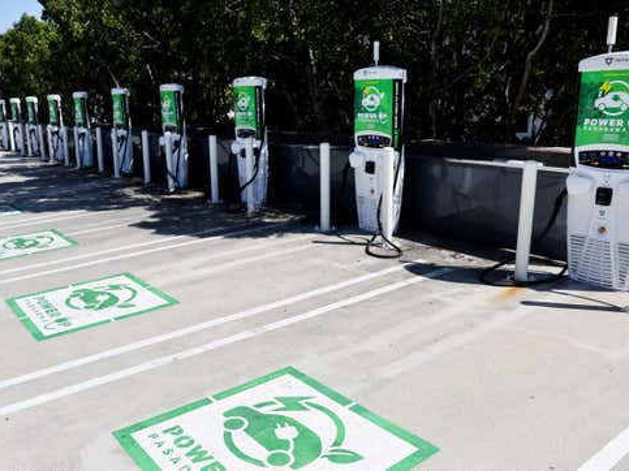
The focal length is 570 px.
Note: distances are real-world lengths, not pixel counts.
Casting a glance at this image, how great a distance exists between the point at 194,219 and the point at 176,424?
18.8ft

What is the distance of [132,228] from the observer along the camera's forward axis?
8310 millimetres

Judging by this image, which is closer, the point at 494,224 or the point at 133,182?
the point at 494,224

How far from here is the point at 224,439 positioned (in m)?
3.17

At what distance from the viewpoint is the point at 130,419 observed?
11.1 feet

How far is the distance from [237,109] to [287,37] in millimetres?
1463

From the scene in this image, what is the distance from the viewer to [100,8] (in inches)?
480

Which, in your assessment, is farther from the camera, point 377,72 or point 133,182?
point 133,182

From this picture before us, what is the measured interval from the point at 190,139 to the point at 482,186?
267 inches

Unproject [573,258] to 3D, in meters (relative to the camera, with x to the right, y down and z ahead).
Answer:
(2.52, 0.22, 5.62)

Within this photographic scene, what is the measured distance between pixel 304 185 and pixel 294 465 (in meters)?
6.70

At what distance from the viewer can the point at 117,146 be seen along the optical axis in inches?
521

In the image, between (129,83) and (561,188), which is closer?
(561,188)

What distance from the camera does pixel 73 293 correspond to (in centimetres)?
555

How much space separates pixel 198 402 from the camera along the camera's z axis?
355 centimetres

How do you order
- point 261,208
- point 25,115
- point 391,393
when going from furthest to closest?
point 25,115 > point 261,208 > point 391,393

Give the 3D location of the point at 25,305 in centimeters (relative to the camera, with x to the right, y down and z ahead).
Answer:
(-275, 66, 527)

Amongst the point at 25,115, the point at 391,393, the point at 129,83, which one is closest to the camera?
the point at 391,393

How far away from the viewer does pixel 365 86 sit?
280 inches

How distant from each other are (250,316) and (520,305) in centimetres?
238

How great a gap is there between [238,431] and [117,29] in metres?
12.1

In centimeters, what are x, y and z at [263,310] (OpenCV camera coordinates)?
(-46, 67, 506)

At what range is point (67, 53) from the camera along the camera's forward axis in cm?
1635
